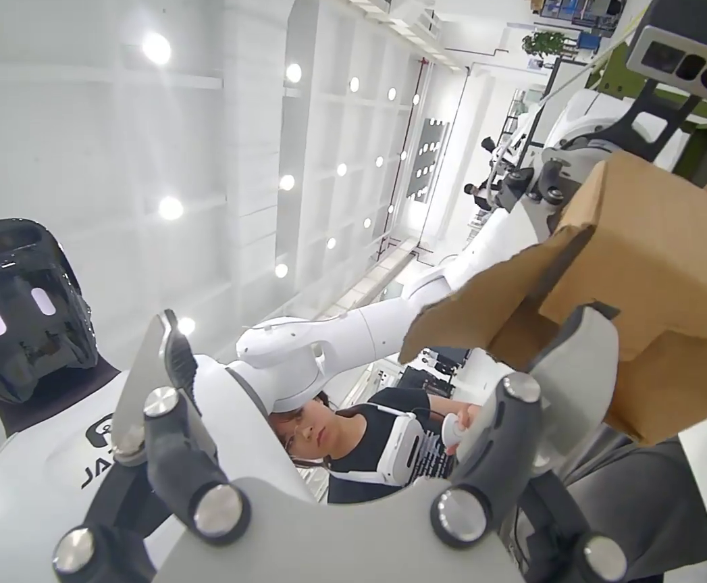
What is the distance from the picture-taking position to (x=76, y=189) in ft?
9.11

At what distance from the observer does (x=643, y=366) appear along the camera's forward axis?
12.4 centimetres

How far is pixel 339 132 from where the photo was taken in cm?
469.8

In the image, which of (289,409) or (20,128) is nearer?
(289,409)

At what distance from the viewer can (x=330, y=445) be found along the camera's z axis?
733 millimetres

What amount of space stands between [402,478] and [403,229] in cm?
608.6

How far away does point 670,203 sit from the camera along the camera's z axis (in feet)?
0.38

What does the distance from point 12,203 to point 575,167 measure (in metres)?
3.70

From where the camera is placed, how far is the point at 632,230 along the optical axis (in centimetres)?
10.0

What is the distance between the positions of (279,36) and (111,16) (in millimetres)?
1796

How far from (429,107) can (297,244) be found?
348.2 centimetres

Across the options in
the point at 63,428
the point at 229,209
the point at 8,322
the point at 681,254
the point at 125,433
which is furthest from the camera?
the point at 229,209

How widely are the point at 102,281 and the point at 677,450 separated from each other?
419.8cm

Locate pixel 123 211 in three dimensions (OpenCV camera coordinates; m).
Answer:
(-2.334, -0.823, 3.165)

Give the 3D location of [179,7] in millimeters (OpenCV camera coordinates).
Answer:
(-1723, -2806, 2922)

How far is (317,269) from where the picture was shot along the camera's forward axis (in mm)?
5443

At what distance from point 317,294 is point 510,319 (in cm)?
567.3

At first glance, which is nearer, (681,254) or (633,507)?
(681,254)

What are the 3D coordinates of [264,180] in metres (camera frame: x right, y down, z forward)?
(-1.187, -1.489, 4.212)

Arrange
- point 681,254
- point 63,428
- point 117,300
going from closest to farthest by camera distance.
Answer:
1. point 681,254
2. point 63,428
3. point 117,300

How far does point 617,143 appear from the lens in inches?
8.32

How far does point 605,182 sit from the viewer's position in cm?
11.8

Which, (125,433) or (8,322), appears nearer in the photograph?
(125,433)
